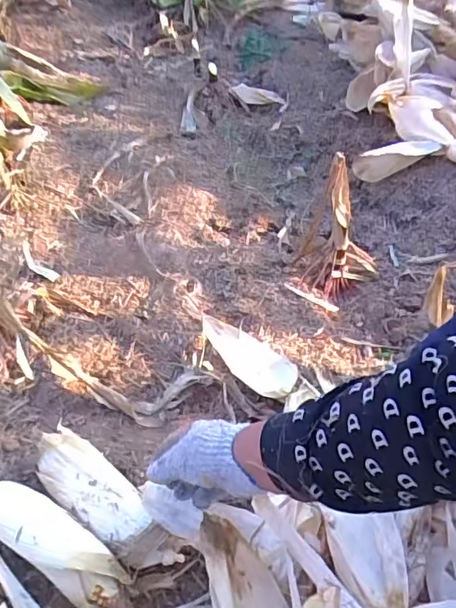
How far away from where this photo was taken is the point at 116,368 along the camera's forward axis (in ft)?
2.880

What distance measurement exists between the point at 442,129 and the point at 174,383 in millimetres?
881

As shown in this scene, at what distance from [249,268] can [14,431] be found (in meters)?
0.534

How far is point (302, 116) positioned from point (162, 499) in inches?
47.17

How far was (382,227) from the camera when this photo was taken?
118.3cm

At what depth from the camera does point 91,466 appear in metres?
0.668

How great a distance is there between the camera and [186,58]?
190.2 cm

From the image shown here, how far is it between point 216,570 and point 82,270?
2.233 feet

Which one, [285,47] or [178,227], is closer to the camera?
[178,227]

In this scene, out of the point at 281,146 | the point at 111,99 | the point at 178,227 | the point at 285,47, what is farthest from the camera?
the point at 285,47

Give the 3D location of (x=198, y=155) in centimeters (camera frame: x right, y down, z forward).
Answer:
(-8.1, -40.7, 142.8)

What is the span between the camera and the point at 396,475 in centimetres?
38.7

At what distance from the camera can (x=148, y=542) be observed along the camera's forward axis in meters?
0.608

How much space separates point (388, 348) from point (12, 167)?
943 mm

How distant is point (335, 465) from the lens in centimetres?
42.3

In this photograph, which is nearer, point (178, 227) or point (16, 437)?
point (16, 437)

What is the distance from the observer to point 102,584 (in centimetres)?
56.6

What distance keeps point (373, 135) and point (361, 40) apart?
53.5 cm

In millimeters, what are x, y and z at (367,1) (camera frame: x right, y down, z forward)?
(471, -1022, 1752)

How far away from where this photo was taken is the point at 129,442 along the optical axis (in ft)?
2.550

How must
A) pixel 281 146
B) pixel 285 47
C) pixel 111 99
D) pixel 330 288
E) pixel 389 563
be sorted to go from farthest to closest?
pixel 285 47 → pixel 111 99 → pixel 281 146 → pixel 330 288 → pixel 389 563

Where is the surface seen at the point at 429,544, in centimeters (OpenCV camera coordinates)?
(23.2, 27.6, 61.5)

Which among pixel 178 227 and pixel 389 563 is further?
pixel 178 227
